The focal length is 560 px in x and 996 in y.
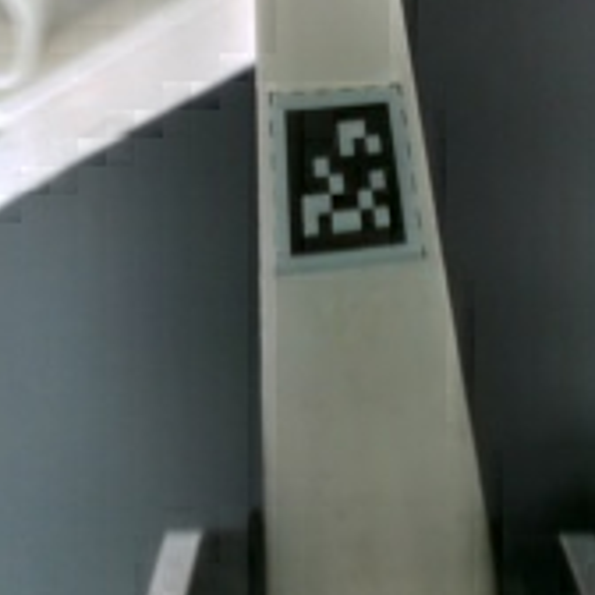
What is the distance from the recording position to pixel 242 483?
0.443m

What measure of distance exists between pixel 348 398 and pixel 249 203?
25.0 centimetres

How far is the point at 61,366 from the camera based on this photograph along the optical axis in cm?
37.7

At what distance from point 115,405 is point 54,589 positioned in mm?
150

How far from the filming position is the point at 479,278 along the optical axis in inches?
14.43

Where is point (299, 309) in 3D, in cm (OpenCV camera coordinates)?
(0.0, 0.1, 9.2)

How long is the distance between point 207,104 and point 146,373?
5.14 inches

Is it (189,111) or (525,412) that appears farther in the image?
(525,412)

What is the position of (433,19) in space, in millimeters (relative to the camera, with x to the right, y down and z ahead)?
(71, -82, 287)

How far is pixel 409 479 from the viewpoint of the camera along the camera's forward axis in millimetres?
82

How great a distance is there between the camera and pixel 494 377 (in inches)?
16.13

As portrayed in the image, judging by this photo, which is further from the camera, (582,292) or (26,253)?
(582,292)

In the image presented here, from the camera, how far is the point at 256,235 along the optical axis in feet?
1.120

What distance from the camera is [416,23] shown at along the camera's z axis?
28.8 centimetres

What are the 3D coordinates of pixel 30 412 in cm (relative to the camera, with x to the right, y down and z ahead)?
(-17.9, 4.3, 39.4)

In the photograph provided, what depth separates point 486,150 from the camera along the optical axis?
0.324m

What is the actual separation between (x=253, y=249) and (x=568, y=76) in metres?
0.192

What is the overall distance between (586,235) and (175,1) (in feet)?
0.889

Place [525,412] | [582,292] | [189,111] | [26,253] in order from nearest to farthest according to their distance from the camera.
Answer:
[189,111] → [26,253] → [582,292] → [525,412]

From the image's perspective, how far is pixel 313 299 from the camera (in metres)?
0.092

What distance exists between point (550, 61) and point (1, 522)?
0.424 meters

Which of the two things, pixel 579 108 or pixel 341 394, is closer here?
pixel 341 394

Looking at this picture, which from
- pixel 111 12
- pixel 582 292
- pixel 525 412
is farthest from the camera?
pixel 525 412
